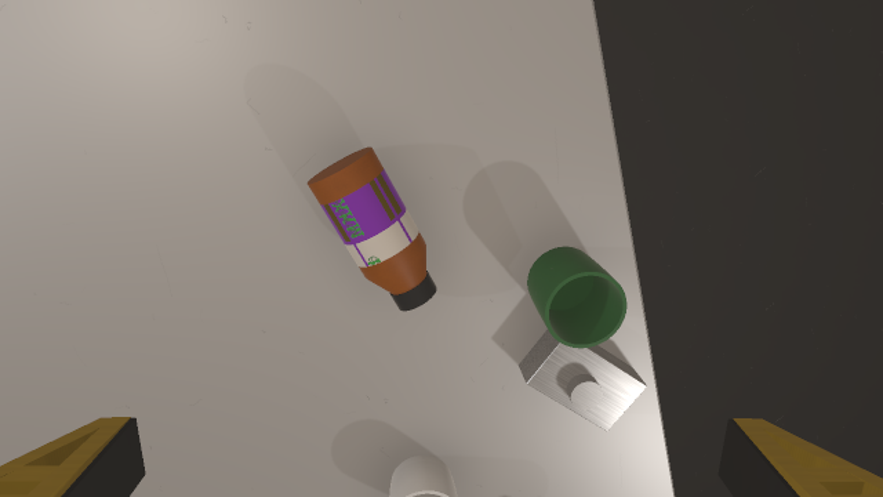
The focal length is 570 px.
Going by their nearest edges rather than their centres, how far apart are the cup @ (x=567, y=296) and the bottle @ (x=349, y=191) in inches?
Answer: 2.7 inches
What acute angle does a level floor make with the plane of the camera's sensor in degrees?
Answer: 20°
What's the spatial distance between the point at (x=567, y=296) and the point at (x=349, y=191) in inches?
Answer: 7.3 inches
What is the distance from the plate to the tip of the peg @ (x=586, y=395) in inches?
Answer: 0.4 inches
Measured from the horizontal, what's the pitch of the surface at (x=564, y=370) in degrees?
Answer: 0°
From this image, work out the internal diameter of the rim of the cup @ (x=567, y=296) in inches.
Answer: 2.0 inches
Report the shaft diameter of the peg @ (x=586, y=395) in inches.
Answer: 0.9 inches
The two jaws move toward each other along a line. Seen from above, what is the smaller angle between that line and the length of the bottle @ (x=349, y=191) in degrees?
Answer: 62°
